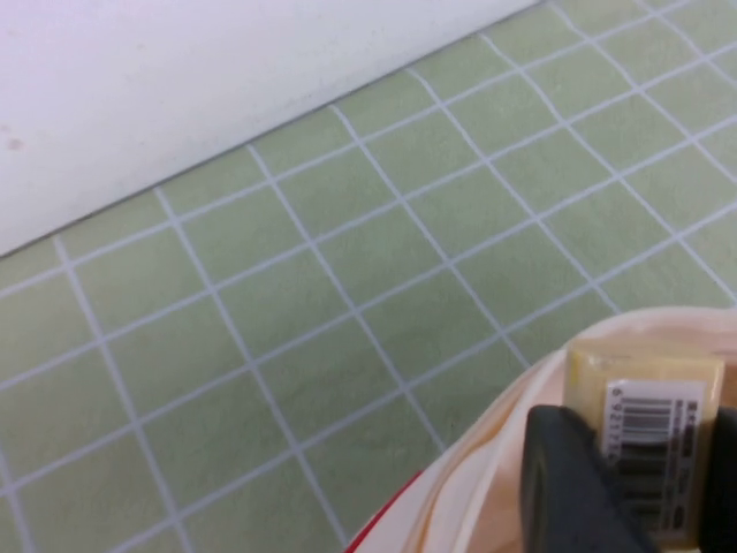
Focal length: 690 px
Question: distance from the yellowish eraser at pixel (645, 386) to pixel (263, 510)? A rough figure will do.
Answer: 25 cm

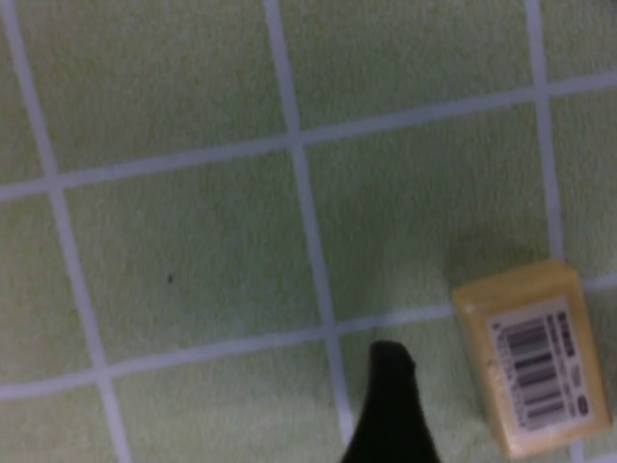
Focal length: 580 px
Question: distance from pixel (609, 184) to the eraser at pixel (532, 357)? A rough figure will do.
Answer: 5 cm

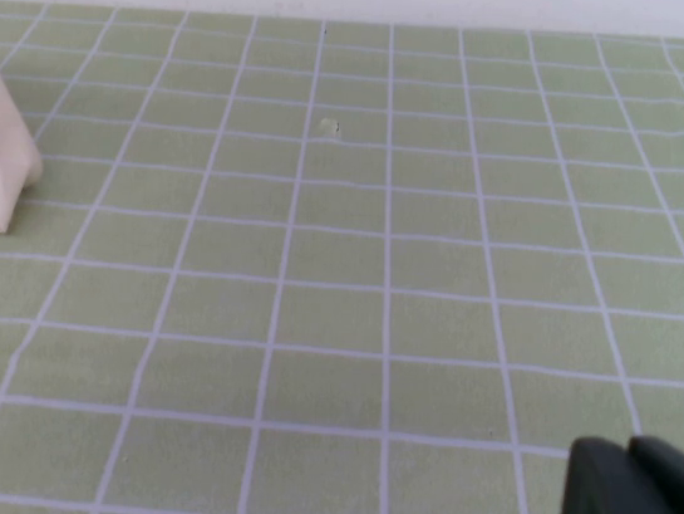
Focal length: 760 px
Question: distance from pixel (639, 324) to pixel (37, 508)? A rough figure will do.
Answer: 29 cm

